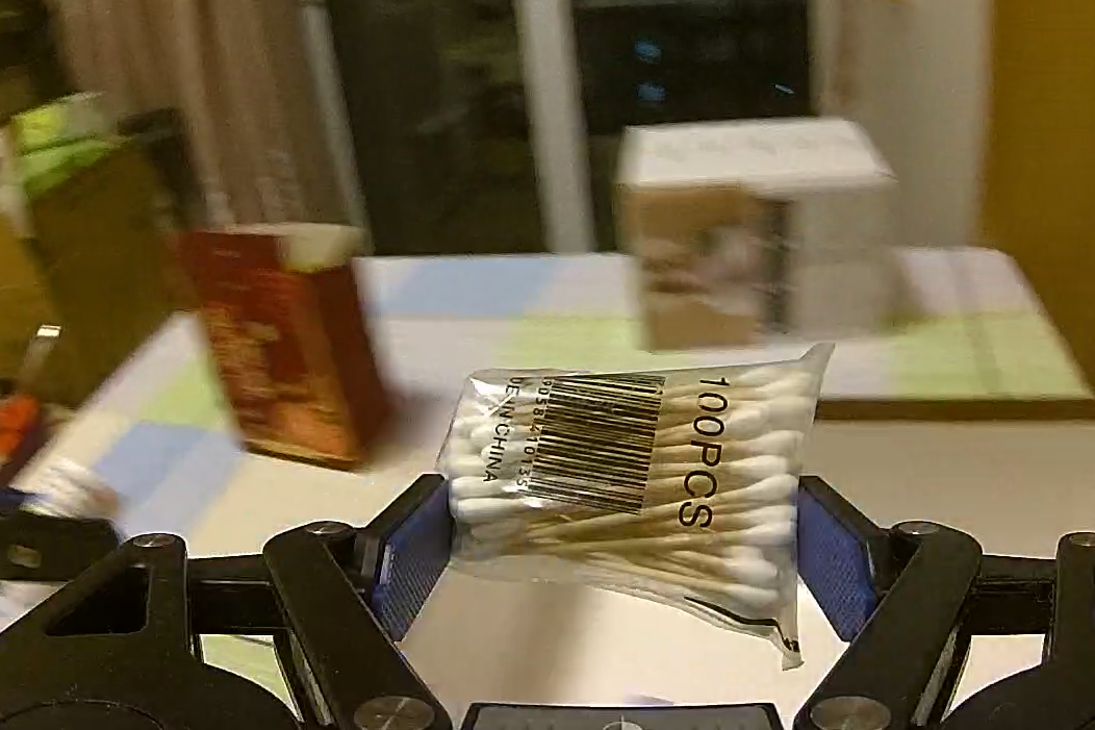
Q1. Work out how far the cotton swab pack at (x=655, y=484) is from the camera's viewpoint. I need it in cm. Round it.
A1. Its depth is about 13 cm.

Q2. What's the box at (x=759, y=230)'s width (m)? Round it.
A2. Around 0.19 m, I'd say.

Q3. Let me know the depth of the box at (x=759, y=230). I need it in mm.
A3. 527 mm or so.

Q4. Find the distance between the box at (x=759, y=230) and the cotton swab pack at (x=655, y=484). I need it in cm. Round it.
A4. 41 cm or so.

